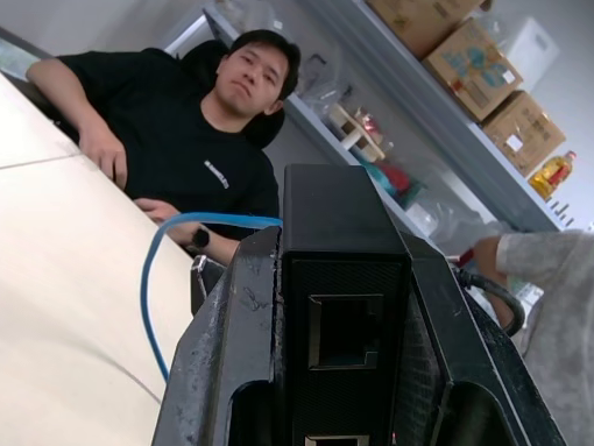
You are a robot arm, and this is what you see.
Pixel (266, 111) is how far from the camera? Somewhere near 111.0cm.
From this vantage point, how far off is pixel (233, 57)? The camera is 102.7cm from pixel (233, 57).
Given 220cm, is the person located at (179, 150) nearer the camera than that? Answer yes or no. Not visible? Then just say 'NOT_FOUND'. Yes.
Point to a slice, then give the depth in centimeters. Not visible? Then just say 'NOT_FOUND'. NOT_FOUND
